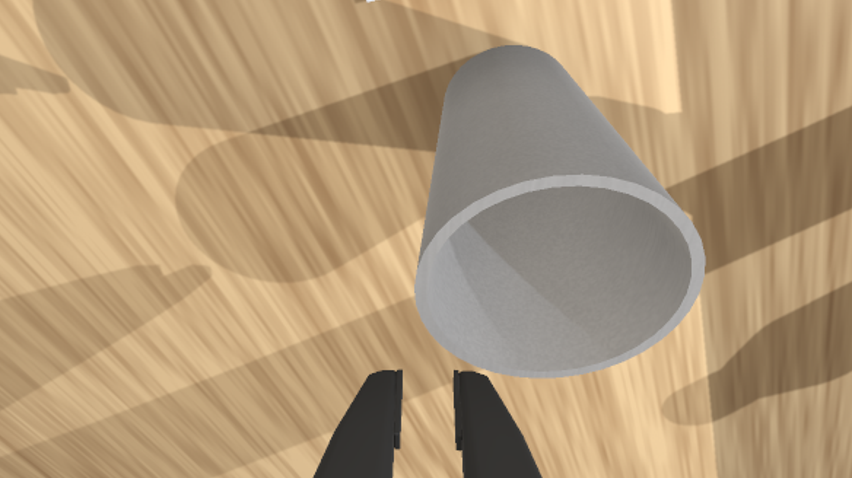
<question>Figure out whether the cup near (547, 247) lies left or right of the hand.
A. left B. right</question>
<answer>B</answer>
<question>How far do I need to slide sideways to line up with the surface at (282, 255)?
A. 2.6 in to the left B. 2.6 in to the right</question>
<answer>A</answer>
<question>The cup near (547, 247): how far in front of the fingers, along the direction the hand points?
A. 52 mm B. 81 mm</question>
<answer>A</answer>
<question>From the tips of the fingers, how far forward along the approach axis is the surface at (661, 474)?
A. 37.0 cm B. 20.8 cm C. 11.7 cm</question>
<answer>C</answer>
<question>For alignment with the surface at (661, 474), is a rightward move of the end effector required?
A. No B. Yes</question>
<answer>B</answer>
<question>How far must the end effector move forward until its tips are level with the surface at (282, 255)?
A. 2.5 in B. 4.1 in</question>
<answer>B</answer>
